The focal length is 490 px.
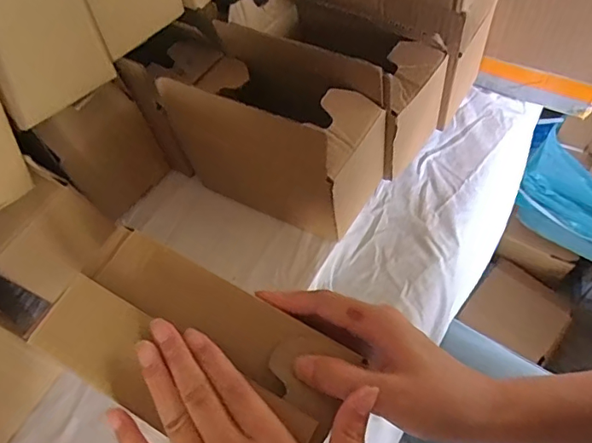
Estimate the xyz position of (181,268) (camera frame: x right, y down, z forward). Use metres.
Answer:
(-0.073, 0.030, 0.312)

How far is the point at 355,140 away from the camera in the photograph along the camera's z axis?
1.371ft

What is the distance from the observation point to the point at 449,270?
50.0cm

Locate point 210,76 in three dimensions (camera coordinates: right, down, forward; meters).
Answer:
(-0.084, -0.143, 0.479)

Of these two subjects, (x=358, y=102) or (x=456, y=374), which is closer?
(x=456, y=374)

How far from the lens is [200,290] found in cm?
30.7

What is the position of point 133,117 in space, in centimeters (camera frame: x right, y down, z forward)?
(-16.8, -10.8, 50.6)

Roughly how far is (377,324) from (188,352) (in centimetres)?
10.9

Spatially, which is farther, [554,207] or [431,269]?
[554,207]

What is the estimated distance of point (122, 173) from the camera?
524 millimetres

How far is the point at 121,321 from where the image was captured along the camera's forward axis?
293 millimetres

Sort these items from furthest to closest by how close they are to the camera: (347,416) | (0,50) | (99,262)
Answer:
(0,50) > (99,262) > (347,416)

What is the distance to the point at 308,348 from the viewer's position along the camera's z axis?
0.960 feet

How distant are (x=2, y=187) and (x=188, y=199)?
0.207m

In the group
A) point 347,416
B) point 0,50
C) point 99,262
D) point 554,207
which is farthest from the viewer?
point 554,207

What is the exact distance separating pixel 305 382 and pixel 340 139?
0.697 feet

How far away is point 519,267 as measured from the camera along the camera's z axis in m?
1.071

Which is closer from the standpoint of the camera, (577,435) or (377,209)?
(577,435)

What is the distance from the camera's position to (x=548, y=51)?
0.529m

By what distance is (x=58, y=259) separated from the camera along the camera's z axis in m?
0.454

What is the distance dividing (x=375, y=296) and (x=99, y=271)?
276 millimetres

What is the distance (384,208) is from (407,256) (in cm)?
5.9

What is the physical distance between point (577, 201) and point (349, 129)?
585 mm
